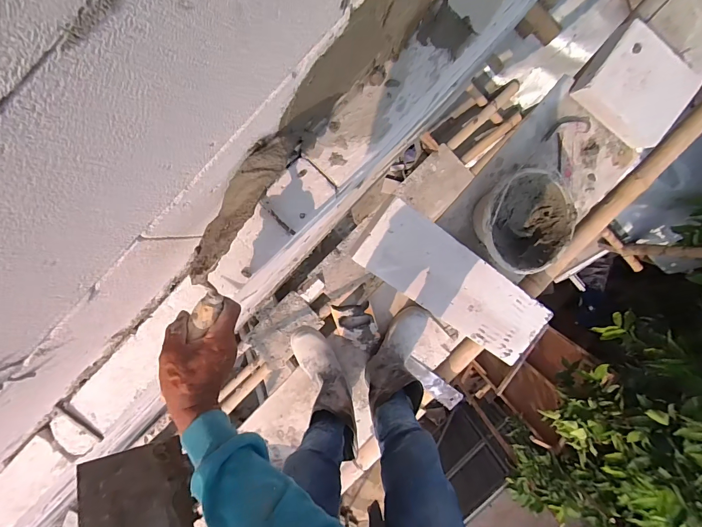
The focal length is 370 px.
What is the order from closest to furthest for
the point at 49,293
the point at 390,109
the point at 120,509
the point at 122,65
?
the point at 122,65 < the point at 49,293 < the point at 120,509 < the point at 390,109

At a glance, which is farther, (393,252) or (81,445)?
(393,252)

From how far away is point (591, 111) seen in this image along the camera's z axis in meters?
0.969

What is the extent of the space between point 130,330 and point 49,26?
0.515 meters

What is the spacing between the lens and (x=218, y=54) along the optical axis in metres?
0.236

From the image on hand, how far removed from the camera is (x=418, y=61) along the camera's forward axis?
54.8 cm

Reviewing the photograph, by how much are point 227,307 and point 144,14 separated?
1.014 ft

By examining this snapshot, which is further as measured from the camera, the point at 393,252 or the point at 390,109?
the point at 393,252

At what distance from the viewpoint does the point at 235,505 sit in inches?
13.27

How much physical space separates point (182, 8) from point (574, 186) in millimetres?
1084

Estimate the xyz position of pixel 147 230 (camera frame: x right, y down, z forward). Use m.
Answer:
(-0.197, -0.032, 0.356)

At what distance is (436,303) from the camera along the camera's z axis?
0.990 metres

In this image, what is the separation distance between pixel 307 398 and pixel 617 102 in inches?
44.94

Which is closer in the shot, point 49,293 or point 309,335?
point 49,293

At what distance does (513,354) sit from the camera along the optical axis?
105.7 cm

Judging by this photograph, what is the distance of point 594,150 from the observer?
98.5 cm

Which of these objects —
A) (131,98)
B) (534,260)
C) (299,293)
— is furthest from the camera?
(299,293)

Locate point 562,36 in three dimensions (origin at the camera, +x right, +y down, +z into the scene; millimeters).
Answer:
(1302, -1399, 2263)

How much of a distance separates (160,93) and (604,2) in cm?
273.4

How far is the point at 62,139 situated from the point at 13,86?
0.044 m

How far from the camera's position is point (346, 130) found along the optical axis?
553mm

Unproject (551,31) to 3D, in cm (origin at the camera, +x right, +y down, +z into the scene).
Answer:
(97.6, -112.8, 179.1)

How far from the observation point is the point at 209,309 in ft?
1.360
